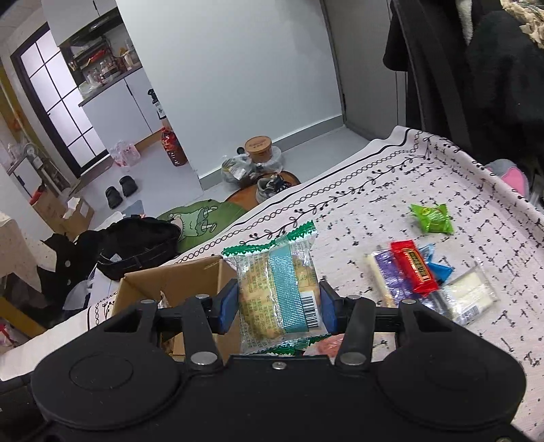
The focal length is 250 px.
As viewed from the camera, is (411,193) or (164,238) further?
(164,238)

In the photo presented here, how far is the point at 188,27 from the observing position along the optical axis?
2.642 feet

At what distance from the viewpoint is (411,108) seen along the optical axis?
0.519 meters

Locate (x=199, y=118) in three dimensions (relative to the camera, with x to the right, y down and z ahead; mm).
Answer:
(-393, -513, 1128)

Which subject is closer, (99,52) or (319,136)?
(319,136)

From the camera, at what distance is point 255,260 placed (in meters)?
0.134

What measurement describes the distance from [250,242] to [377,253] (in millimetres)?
180

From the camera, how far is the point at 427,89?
1.180 feet

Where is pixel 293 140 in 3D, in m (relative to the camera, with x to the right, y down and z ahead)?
(0.082, -0.463, 1.377)

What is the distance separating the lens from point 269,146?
1.170 meters

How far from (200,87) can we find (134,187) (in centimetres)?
92.4

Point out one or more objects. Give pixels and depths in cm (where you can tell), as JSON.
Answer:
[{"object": "purple-wrapped stick", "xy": [388, 275], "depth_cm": 25.1}, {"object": "clear packet", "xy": [469, 295]}, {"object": "patterned tablecloth", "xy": [374, 203], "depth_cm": 34.3}, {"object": "green packet", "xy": [432, 219], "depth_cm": 27.3}, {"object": "red bar", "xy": [414, 267], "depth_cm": 22.8}, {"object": "box", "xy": [177, 278], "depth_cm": 27.2}]

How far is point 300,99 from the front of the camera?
49.17 inches

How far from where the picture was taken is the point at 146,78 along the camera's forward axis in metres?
1.706

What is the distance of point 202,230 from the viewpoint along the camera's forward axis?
1.110m

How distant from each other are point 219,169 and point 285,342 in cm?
127.0

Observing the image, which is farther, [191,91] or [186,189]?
[186,189]

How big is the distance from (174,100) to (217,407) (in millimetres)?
1250
